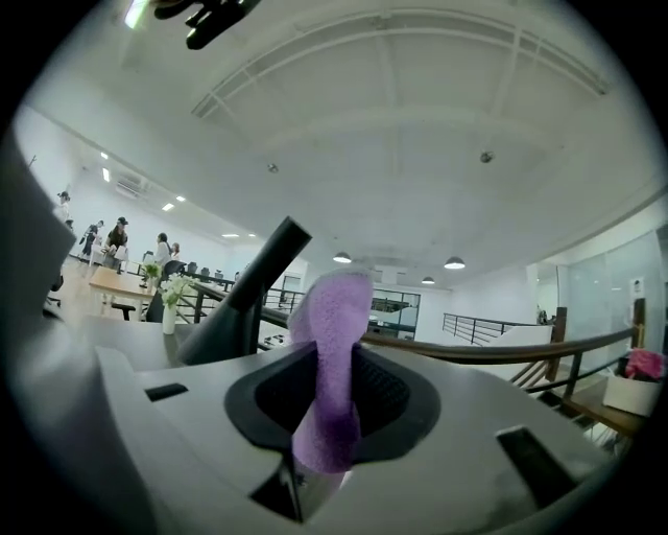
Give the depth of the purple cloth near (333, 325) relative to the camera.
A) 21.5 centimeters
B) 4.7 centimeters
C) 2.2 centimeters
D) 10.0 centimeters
D)
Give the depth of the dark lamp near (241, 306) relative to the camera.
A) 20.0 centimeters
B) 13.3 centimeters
A)
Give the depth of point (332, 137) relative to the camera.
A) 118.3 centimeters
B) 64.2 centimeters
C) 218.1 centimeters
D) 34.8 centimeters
C)
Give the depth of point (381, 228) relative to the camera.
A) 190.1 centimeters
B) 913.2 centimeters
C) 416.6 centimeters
C)
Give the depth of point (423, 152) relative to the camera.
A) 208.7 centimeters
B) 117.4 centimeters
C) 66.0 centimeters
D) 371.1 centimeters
A)
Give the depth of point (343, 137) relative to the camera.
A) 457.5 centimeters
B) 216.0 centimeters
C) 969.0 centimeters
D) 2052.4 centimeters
B)
